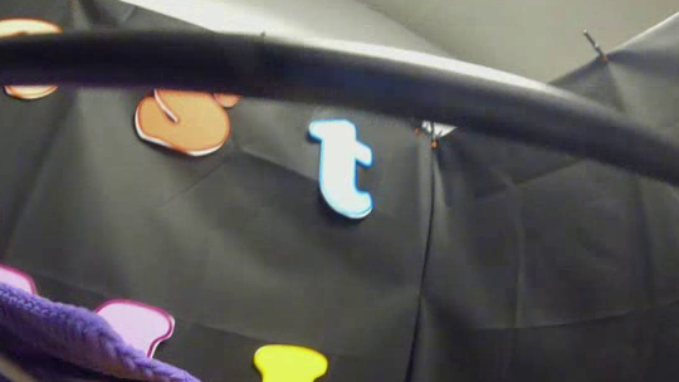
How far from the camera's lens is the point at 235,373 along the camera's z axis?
59.7cm

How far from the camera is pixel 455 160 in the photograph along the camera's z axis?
1.207 m

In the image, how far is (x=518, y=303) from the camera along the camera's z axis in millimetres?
836

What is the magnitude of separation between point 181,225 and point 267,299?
0.217 metres

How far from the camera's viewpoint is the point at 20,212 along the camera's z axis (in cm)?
48.2

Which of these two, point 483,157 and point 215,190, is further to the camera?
point 483,157

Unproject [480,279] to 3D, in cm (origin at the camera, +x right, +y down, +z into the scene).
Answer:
(36.0, 23.2, 93.1)

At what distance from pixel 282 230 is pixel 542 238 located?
2.047 feet

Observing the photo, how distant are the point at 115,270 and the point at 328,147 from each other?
586 millimetres

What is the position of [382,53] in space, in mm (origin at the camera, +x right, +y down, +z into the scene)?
(12, -35, 89)

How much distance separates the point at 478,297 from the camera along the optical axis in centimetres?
90.5

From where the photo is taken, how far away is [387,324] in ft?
2.807

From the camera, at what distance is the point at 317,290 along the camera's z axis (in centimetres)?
77.3

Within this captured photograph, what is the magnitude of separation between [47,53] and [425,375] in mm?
952

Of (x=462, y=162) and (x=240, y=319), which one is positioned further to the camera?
(x=462, y=162)

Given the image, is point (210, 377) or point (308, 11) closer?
point (210, 377)

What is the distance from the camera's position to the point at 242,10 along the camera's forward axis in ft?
4.376
